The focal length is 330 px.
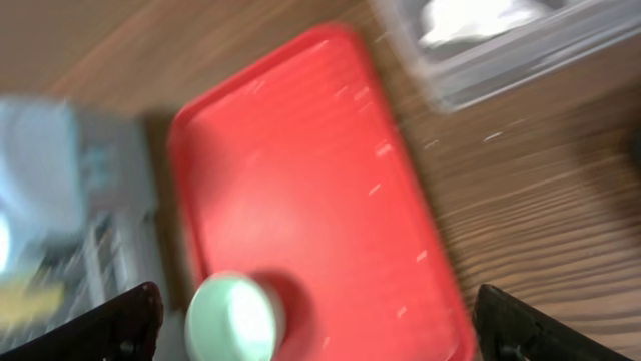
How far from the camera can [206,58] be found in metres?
0.479

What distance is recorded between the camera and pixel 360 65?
37.8cm

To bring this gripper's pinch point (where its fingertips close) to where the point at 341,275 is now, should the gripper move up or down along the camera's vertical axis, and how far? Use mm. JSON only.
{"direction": "down", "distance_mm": 71}

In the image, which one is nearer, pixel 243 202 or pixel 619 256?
pixel 619 256

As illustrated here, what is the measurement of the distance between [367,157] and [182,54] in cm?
34.1

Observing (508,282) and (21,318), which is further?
(21,318)

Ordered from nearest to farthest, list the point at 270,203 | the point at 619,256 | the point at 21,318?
the point at 619,256
the point at 270,203
the point at 21,318

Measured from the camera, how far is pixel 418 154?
345 millimetres

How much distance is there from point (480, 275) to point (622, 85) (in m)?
0.208

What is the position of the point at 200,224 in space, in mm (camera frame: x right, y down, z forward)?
(-161, 61, 447)

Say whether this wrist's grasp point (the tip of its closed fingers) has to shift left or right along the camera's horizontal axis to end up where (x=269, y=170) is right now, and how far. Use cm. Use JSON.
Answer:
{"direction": "left", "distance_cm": 6.0}

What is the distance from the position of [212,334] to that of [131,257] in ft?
0.494

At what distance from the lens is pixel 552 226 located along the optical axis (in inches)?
11.49

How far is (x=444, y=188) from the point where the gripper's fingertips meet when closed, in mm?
270

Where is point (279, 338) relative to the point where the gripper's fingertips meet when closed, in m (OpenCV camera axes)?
(-0.042, 0.143, 0.269)

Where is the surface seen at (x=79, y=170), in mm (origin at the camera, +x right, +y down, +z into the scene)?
(-298, -11, 404)

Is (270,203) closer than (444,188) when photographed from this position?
No

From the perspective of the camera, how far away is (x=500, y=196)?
0.310m

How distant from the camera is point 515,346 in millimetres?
77

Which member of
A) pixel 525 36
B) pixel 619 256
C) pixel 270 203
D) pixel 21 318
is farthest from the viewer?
pixel 21 318

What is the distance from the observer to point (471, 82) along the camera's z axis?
1.079 feet

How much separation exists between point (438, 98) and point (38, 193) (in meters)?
0.445

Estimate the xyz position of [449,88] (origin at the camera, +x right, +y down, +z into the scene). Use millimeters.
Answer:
(137, -94, 337)

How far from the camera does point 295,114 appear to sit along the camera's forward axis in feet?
1.332

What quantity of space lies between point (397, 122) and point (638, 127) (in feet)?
0.670

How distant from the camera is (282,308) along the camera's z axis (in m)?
0.383

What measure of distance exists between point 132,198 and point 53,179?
96 millimetres
